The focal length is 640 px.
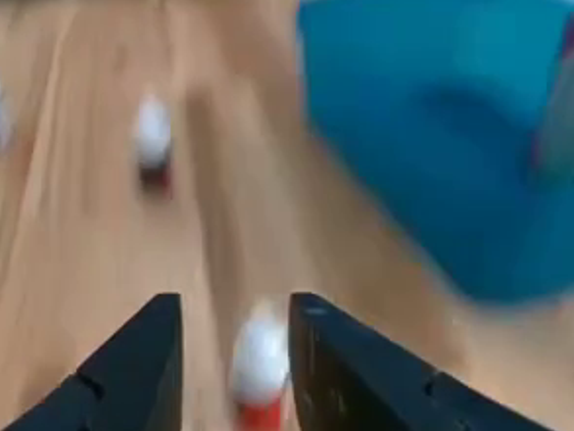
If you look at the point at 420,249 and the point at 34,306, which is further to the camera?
the point at 420,249

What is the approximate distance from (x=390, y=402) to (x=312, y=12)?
0.29m

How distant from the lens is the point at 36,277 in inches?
10.54

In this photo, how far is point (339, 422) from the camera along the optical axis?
8.1cm

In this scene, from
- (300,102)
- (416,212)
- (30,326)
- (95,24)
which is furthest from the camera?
(95,24)

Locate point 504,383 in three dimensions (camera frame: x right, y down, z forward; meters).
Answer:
(0.074, 0.058, 0.235)

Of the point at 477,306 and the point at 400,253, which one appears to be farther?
the point at 400,253

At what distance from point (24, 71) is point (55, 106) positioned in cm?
6.1

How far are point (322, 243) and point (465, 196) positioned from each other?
70mm

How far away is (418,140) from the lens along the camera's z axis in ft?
0.85

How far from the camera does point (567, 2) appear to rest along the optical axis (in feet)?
1.07

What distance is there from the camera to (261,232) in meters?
0.29

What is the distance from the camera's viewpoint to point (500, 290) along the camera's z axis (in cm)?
25.1

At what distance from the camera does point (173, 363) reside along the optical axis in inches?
3.16

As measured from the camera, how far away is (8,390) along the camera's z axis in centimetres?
22.4

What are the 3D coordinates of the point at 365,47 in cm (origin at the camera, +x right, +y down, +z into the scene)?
(4.2, -9.4, 36.9)

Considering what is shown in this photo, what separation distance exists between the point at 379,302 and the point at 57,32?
348mm

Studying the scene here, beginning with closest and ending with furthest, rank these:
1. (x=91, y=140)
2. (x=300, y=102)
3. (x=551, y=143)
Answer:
(x=551, y=143), (x=91, y=140), (x=300, y=102)

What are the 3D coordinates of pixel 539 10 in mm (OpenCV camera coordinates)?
(125, -104, 344)

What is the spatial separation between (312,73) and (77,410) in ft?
0.97

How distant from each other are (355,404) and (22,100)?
1.218 feet

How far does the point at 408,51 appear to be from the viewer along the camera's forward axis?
0.39 metres

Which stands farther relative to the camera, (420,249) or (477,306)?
(420,249)
